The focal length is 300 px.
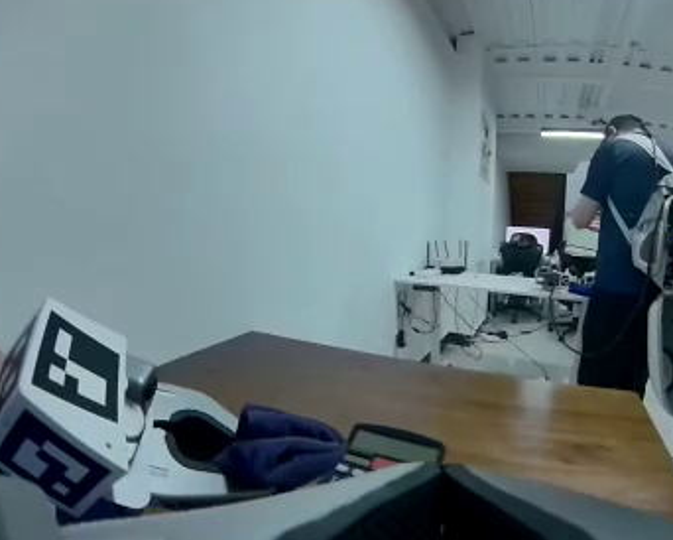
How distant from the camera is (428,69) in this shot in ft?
7.487

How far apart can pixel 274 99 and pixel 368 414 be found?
3.623ft

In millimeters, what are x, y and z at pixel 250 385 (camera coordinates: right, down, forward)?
(-189, 232, 620)

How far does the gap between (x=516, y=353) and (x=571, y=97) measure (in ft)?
11.422

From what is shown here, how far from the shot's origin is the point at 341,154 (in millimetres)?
1395

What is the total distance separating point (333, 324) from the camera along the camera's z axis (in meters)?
1.306

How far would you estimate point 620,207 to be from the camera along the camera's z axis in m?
0.677

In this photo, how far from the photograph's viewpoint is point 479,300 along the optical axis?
2734 millimetres

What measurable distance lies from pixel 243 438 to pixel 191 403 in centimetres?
5.8

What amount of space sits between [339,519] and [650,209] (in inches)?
42.88

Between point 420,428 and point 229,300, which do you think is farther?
point 229,300

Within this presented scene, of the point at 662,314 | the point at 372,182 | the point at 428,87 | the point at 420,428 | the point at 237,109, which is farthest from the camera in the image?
the point at 428,87

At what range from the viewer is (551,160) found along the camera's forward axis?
3.601 metres

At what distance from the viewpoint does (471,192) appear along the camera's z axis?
92.45 inches

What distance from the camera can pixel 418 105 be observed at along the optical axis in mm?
2093

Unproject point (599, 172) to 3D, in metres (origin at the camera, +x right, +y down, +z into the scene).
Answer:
(0.858, -0.386, 0.749)

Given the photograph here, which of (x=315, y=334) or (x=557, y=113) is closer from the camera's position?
(x=315, y=334)

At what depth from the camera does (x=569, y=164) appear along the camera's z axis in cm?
344.1

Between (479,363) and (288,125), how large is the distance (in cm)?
192.8

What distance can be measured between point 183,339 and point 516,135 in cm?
490.6

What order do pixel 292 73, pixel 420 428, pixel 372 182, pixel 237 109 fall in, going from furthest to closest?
pixel 372 182 → pixel 292 73 → pixel 237 109 → pixel 420 428

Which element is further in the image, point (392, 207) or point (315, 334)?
point (392, 207)

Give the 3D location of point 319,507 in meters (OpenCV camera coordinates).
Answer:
(-0.009, 0.063, 0.068)
